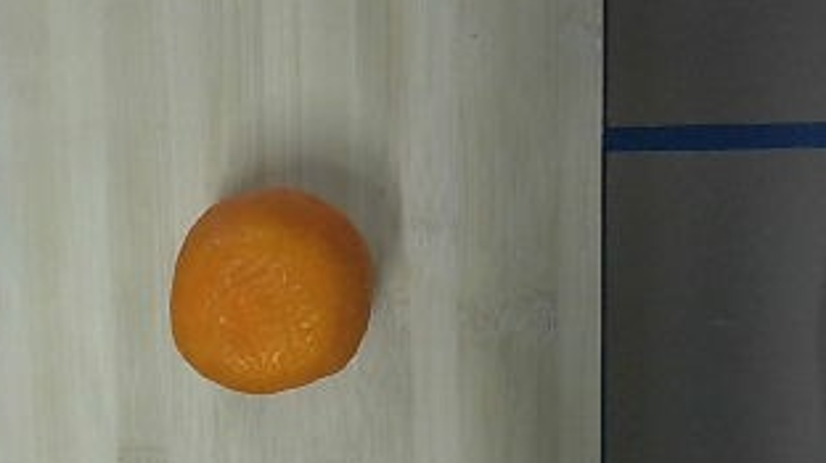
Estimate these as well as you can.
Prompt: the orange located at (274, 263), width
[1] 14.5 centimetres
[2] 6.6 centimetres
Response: [2]

